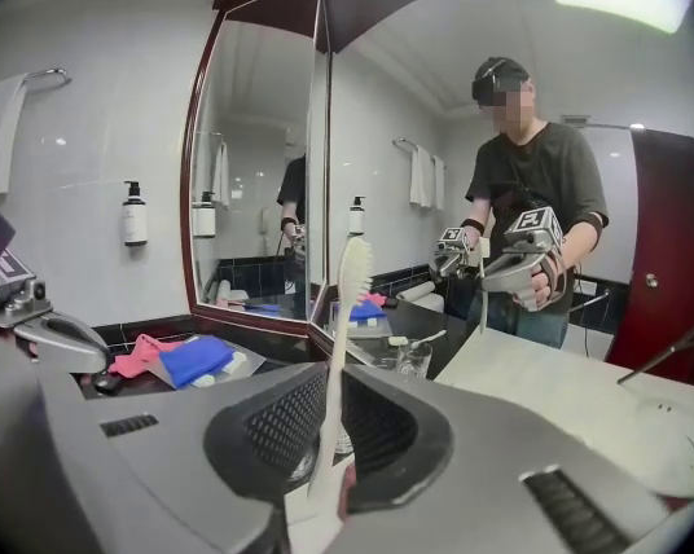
please estimate depth for the surface at (209, 227)
Options: 35 cm | 57 cm
=> 57 cm
How far do you reckon the surface at (363, 122) is from the surface at (209, 227)?
Options: 132 cm | 82 cm | 344 cm | 213 cm
=> 82 cm
Depth of the surface at (363, 122) from the viewer?
Options: 77 cm | 290 cm | 150 cm | 563 cm
=> 77 cm
